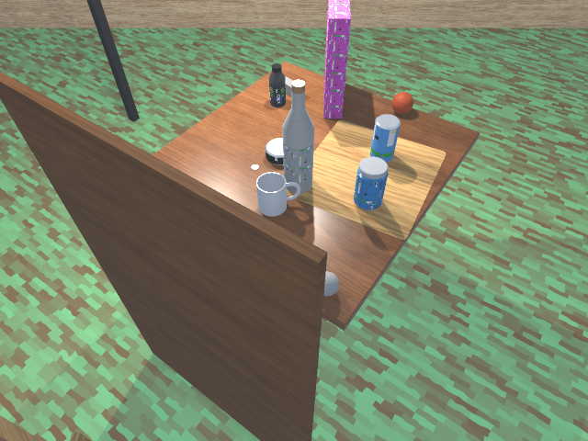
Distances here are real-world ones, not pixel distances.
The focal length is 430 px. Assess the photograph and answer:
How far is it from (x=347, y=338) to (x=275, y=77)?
1076mm

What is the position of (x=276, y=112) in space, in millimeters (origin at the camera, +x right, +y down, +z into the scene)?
(-57, -344, 1377)

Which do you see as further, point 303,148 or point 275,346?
point 303,148

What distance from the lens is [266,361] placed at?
895 millimetres

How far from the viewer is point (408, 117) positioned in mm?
1356

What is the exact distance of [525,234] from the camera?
7.033 feet

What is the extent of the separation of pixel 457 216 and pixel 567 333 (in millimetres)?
719

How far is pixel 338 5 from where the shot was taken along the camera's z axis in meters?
1.173

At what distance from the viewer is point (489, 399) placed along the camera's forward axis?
1625 mm

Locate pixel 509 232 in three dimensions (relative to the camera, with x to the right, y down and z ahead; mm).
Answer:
(1074, 62, 2152)

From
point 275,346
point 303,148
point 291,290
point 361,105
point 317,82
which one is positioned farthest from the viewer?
point 317,82

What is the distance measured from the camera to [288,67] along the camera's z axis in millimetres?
1557

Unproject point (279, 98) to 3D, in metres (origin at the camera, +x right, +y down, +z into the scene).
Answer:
(-0.045, -0.387, 1.371)

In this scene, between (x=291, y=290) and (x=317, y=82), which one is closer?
(x=291, y=290)

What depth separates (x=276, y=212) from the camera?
3.536ft

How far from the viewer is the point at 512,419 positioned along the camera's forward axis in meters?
1.577

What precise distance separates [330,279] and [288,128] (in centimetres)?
36.2

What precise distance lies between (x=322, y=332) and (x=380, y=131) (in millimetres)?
978

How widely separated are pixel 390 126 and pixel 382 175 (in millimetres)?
187

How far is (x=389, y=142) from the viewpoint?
1.156 m

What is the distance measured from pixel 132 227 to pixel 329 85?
2.345 feet

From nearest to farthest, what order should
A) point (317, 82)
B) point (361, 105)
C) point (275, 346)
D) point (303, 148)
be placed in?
point (275, 346) → point (303, 148) → point (361, 105) → point (317, 82)
